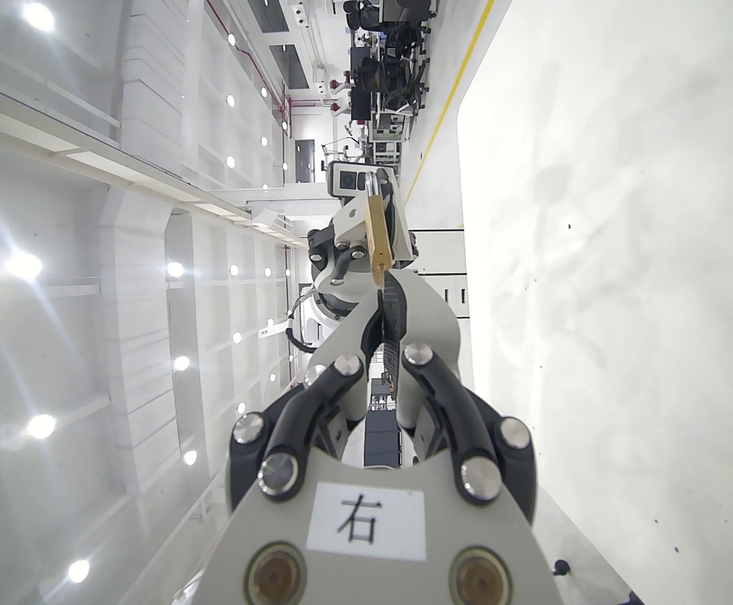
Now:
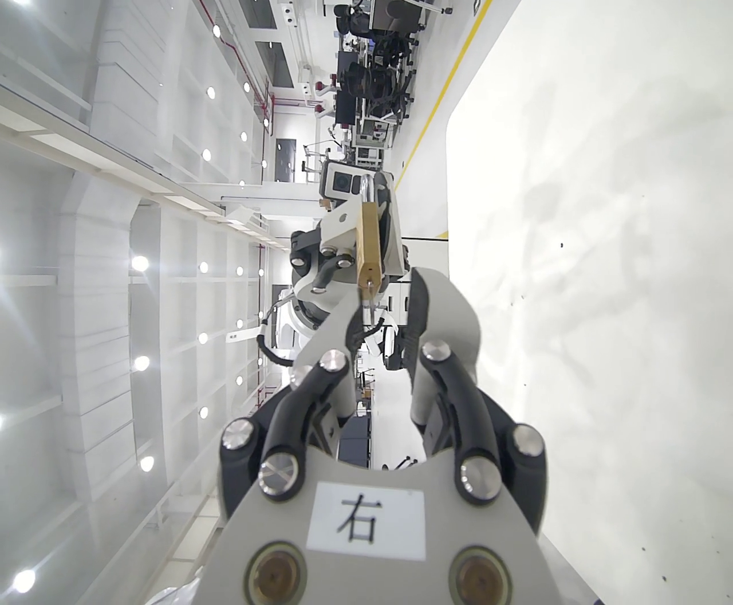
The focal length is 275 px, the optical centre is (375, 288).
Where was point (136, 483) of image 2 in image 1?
[180, 476]
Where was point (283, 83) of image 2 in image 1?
[299, 85]
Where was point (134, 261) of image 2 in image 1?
[170, 267]
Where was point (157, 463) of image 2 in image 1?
[199, 457]
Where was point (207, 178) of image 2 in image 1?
[232, 184]
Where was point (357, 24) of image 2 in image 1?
[368, 18]
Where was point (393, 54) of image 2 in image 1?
[406, 45]
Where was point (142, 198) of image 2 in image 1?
[174, 207]
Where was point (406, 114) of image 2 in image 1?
[422, 105]
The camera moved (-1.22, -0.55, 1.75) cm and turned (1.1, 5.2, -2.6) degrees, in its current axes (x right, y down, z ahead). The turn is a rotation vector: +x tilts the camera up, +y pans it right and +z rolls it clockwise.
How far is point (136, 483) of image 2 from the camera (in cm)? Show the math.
In image 1: (180, 476)
Lens distortion: too large to triangulate
Depth by eye ≈ 312.6 cm
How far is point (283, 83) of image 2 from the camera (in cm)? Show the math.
In image 1: (299, 85)
Lens distortion: too large to triangulate
Depth by eye ≈ 581.8 cm
